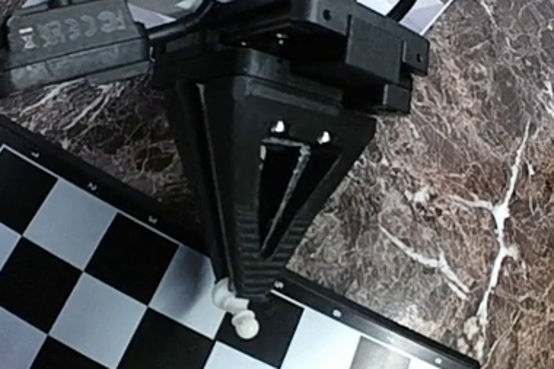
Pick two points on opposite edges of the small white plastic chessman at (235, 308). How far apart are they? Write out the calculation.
Physical span ≈ 2.4 cm
Edge pixels: (216, 283), (256, 335)
Apparent span = √((256 - 216)² + (335 - 283)²) = 66 px
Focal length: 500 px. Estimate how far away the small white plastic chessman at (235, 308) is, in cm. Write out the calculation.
Distance from the camera = focal length · physical span / apparent span = 500 · 2.4 / 66 = 18.2 cm
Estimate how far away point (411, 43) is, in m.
0.157
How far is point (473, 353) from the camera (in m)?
0.255
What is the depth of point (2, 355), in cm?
18.2
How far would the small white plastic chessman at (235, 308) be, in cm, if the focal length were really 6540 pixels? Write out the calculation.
Distance from the camera = focal length · physical span / apparent span = 6540 · 2.4 / 66 = 237.8 cm
